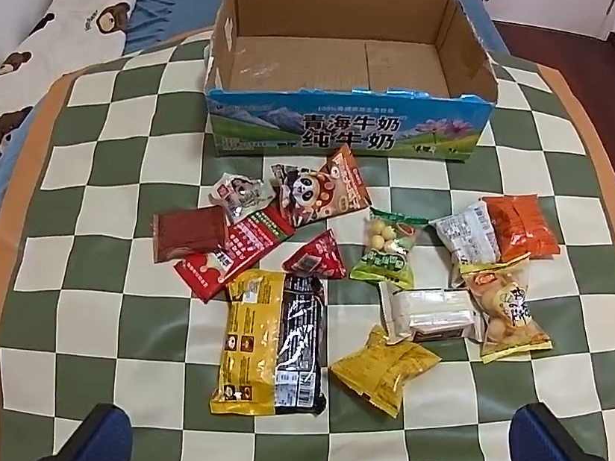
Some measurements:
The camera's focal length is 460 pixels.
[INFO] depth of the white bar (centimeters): 48.6
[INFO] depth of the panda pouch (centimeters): 53.0
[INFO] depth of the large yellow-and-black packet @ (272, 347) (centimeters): 47.1
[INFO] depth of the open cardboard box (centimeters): 53.6
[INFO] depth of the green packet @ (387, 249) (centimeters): 51.8
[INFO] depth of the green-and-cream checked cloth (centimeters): 51.1
